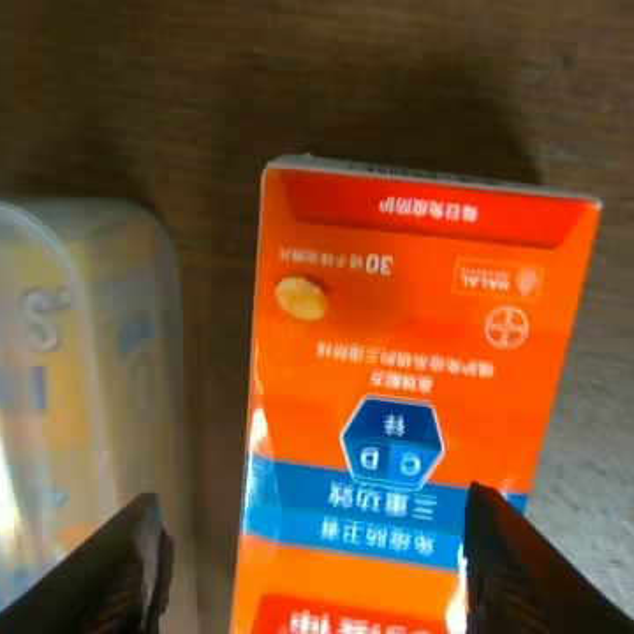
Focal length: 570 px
What is the full left/right, up/down, forward/back move of the jaws toward the orange box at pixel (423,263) in m?

right 0.027 m, then up 0.032 m, then forward 0.040 m

